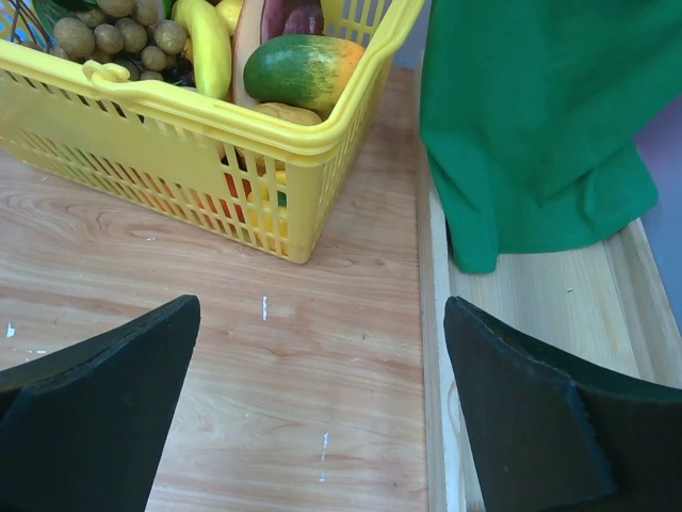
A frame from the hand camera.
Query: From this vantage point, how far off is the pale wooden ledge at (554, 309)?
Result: Depth: 44.7 centimetres.
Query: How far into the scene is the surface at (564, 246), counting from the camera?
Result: The camera is 48.0 centimetres from the surface at (564, 246).
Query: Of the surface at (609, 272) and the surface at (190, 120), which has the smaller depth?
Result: The surface at (190, 120) is closer to the camera.
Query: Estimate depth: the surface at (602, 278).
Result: Maybe 46.7 centimetres.
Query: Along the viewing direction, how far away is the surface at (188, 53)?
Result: Roughly 39.6 centimetres from the viewpoint.
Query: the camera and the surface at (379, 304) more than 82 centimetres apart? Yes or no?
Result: No
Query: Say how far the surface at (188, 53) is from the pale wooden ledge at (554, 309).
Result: It comes to 45.9 centimetres.
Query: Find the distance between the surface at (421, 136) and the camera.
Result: Depth: 39.8 centimetres.
